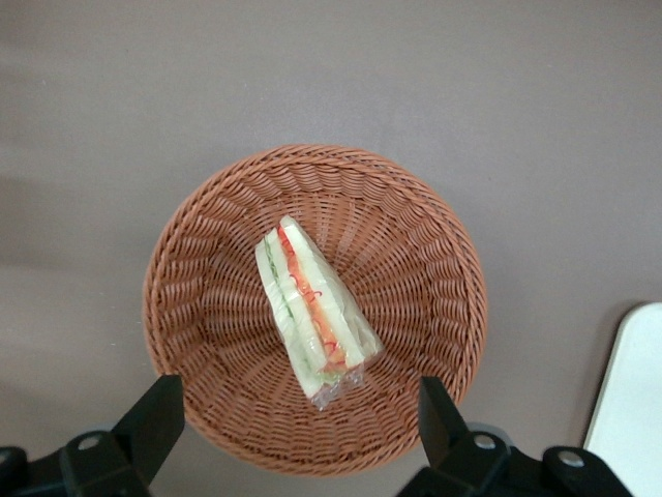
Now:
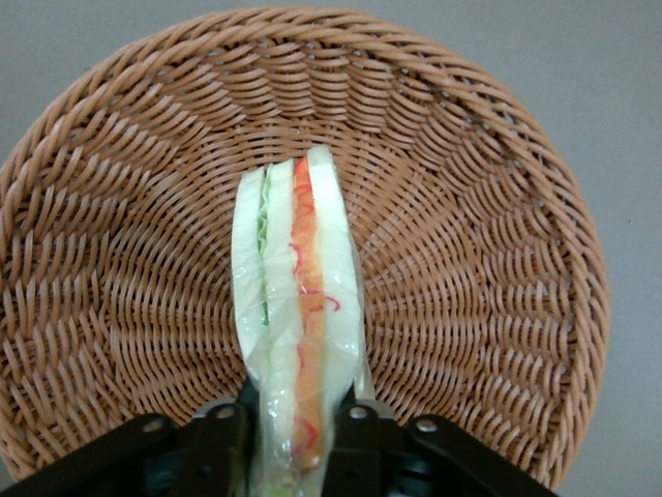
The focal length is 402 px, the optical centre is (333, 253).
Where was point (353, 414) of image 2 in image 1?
on the gripper
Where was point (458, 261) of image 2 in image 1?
[394, 242]
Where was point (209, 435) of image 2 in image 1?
on the gripper
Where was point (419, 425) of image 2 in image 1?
on the gripper
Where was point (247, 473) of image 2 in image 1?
on the gripper
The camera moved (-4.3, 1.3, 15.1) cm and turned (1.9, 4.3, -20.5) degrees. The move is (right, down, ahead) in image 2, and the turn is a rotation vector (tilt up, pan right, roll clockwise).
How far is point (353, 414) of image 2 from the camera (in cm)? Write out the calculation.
Match in image 1: it moves with the camera, so can't triangulate
Depth ≈ 11.7 cm
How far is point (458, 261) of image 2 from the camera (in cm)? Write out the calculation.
Match in image 1: (394, 242)
Lens distortion: small
Corrected for the turn = (394, 242) rotated by (-1.9, -4.3, 20.5) degrees = (362, 272)
Disparity in x = 362 - 458 = -96 px
Pixels from centre = 362 - 333 = 29 px
Depth = (focal length · move right - pixels from centre · move ahead) / disparity = (402 · (-4.3) - 29 · 15.1) / (-96) = (-1728.6 - 437.9) / (-96) = -2166.5 / (-96) = 22.6 cm
